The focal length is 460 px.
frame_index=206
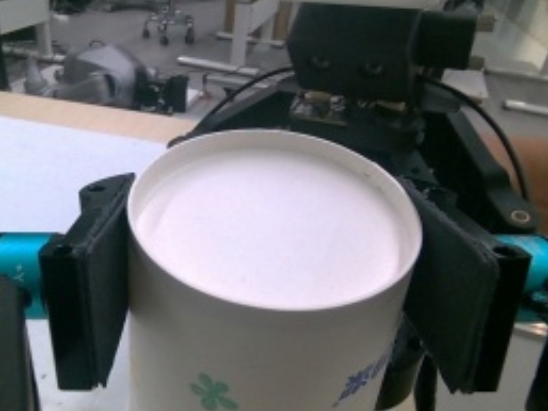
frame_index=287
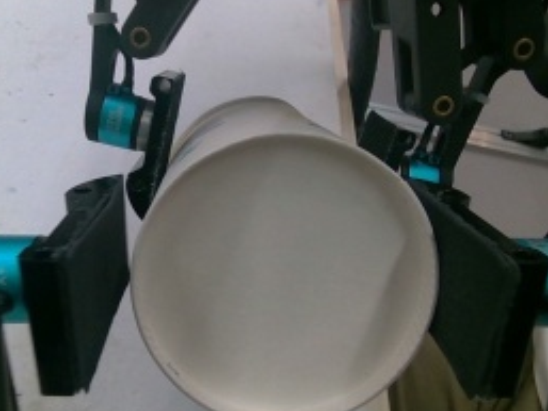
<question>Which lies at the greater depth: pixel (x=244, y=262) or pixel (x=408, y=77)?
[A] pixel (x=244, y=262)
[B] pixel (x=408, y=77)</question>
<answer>B</answer>
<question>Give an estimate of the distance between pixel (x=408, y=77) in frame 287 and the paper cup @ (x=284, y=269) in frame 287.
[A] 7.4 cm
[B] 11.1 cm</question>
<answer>A</answer>
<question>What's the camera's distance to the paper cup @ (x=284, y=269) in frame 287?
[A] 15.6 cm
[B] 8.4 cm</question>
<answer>B</answer>
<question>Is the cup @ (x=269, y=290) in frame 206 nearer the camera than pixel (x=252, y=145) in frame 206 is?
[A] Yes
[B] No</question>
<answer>A</answer>
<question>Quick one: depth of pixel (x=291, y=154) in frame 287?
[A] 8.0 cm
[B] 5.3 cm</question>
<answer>A</answer>
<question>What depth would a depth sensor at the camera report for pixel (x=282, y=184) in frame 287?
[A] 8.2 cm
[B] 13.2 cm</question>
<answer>A</answer>
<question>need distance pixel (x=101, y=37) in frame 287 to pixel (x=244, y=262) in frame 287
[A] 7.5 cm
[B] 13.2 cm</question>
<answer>A</answer>
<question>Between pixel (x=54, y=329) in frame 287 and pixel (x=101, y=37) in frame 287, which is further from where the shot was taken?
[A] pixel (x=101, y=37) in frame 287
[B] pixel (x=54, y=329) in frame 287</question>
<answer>A</answer>
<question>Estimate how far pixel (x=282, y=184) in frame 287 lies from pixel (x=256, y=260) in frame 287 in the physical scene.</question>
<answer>1.4 cm</answer>
